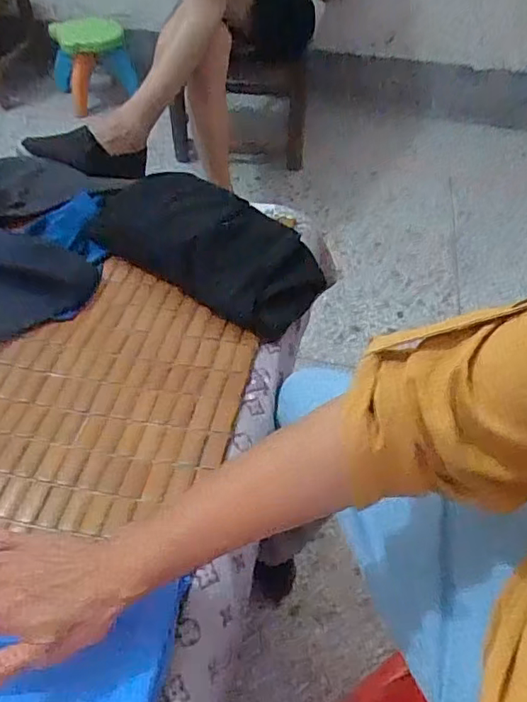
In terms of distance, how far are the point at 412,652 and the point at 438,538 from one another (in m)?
0.086

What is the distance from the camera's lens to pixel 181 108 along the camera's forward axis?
5.011 ft

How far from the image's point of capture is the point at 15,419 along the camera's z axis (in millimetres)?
574

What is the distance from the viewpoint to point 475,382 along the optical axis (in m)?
0.290

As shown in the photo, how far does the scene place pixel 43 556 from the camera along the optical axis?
1.284 feet

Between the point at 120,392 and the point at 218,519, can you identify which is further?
the point at 120,392

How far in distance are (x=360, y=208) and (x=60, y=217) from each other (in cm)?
104.3

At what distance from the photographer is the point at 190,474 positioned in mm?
523

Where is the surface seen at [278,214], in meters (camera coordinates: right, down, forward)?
(0.021, -0.195, 0.790)

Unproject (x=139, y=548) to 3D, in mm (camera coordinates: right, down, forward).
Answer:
(-83, 132, 370)

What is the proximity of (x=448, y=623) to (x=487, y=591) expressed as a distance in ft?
0.129

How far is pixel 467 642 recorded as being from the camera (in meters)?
0.374

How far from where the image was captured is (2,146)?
2097 millimetres

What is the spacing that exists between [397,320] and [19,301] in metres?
0.928

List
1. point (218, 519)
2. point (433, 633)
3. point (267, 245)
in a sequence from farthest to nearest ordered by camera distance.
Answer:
point (267, 245) → point (433, 633) → point (218, 519)

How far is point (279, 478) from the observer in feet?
1.173

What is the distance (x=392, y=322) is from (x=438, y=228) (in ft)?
1.426

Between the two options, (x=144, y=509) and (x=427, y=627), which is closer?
(x=427, y=627)

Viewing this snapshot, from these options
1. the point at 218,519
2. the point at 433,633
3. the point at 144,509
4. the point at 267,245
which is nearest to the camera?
the point at 218,519

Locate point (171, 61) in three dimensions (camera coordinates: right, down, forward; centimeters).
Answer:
(-20.1, -63.5, 121.7)

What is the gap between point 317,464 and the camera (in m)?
0.348

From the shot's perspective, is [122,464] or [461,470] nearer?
[461,470]

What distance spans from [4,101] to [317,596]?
6.440ft
